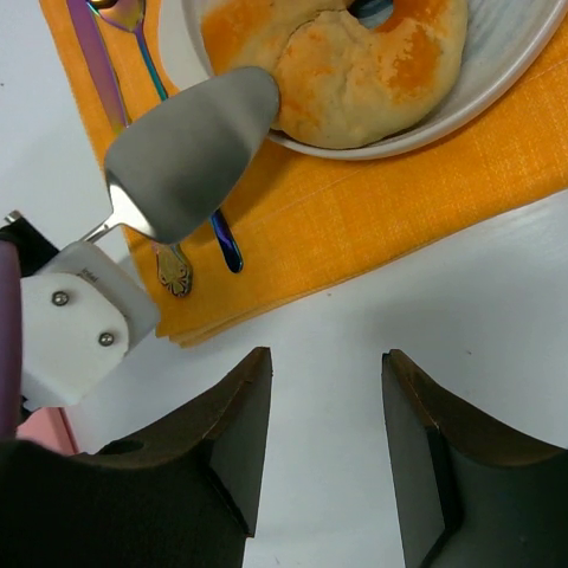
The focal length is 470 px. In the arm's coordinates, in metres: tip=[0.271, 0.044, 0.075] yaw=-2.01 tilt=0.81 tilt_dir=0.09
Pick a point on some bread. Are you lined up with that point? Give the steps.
Bread: at (356, 85)
Where the gripper would land, going straight down: (416, 304)
Offset right in the picture ≈ -0.013 m
Offset up in the picture ≈ 0.093 m
Picture right, in the arm's axes = (cos(yaw), sin(yaw)) = (cos(-2.01), sin(-2.01)) = (-0.425, -0.905)
Picture up, in the arm's axes = (-sin(yaw), cos(yaw)) = (0.905, -0.425)
Move = offset right · picture right + offset up · picture up = -0.013 · (-0.425, -0.905) + 0.093 · (0.905, -0.425) = (0.090, -0.028) m
Target = tip + move = (0.271, 0.044) + (0.090, -0.028) = (0.361, 0.016) m
Length of the move = √(0.090² + (-0.028)²) = 0.094 m
Lined up (within 0.02 m)? 0.094 ≥ 0.02, so no
